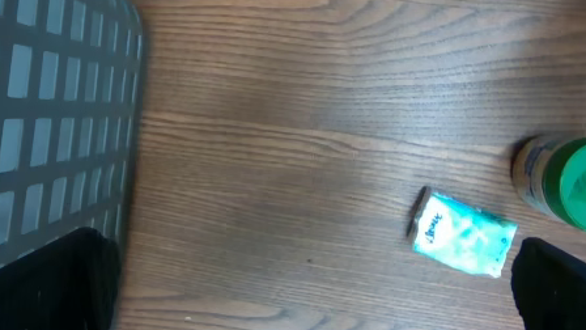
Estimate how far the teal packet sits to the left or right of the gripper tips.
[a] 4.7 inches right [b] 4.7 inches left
[a]
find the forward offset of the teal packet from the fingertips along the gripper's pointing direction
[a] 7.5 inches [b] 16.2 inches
[a]
